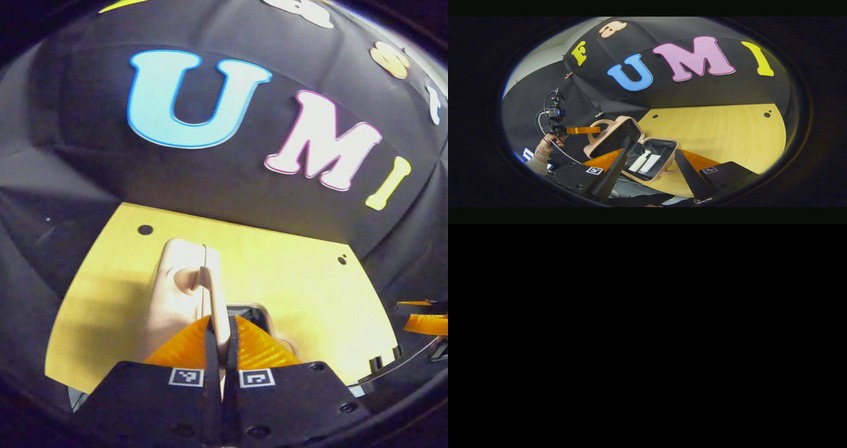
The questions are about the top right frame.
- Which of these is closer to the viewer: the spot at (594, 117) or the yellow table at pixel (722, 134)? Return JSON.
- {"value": "yellow table at pixel (722, 134)"}
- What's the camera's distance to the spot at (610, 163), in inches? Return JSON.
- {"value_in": 3.8}
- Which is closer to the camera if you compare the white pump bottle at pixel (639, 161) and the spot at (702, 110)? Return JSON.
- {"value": "white pump bottle at pixel (639, 161)"}
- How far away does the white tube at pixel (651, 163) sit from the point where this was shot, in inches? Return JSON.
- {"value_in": 17.1}
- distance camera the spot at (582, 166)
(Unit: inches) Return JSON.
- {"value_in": 2.6}
